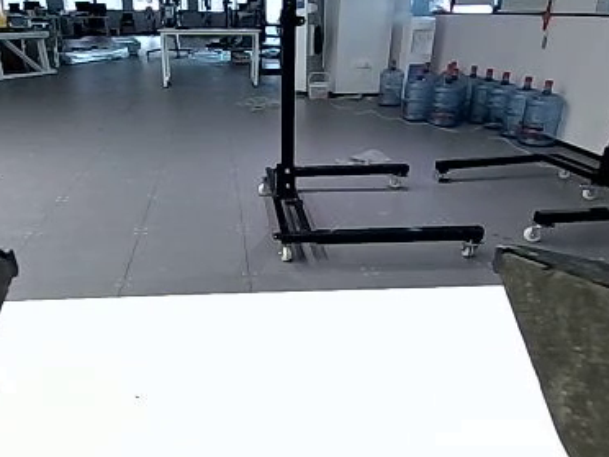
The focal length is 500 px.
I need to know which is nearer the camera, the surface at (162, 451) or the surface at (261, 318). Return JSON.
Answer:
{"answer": "surface at (162, 451)"}
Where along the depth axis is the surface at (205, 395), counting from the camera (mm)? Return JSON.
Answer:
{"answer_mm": 335}
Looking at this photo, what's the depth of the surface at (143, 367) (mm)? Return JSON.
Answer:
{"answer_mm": 354}
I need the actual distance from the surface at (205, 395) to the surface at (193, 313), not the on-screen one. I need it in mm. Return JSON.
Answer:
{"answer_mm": 100}
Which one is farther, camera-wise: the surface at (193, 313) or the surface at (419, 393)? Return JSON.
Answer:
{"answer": "surface at (193, 313)"}
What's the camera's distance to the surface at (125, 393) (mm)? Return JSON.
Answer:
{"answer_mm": 330}
